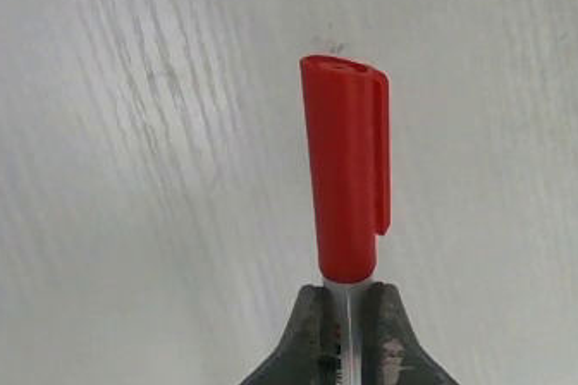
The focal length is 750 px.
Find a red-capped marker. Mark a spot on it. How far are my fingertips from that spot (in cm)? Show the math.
Where the fingertips would meet: pixel (353, 303), depth ≈ 14.9 cm
Red-capped marker: pixel (348, 117), depth ≈ 12.8 cm
Ahead = object depth - fingertip depth = 12.8 - 14.9 = -2.1 cm
Right of the fingertips ≈ -0.1 cm
Down from the fingertips ≈ -3.4 cm
Straight-line distance = √(ahead² + right² + down²) = √((-2.1)² + (-0.1)² + (-3.4)²) = 4.0 cm
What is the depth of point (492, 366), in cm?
21.2
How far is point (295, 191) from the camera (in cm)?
19.0
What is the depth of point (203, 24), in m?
0.174
